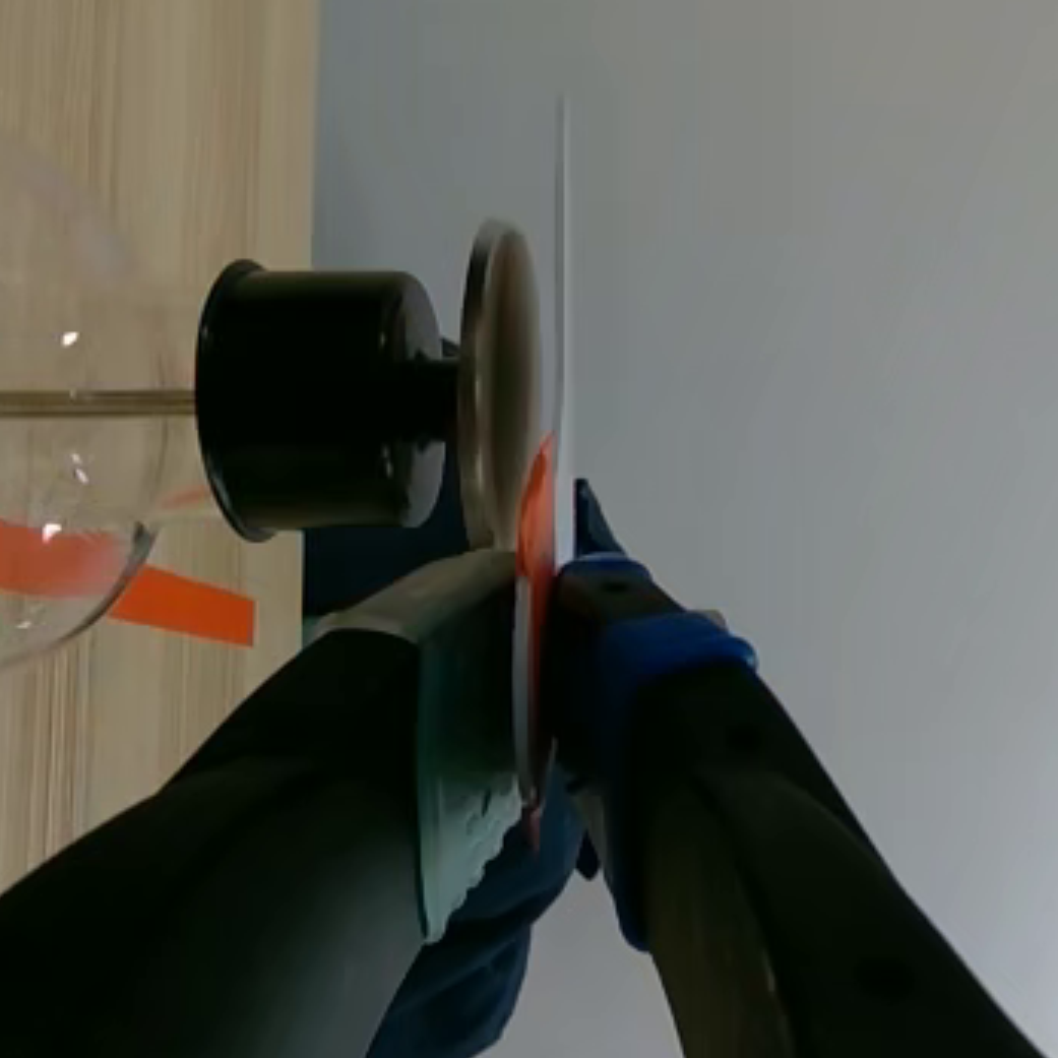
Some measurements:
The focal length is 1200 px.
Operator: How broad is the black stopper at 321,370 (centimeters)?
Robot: 3.3 cm
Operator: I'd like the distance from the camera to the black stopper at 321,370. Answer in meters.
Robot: 0.153 m
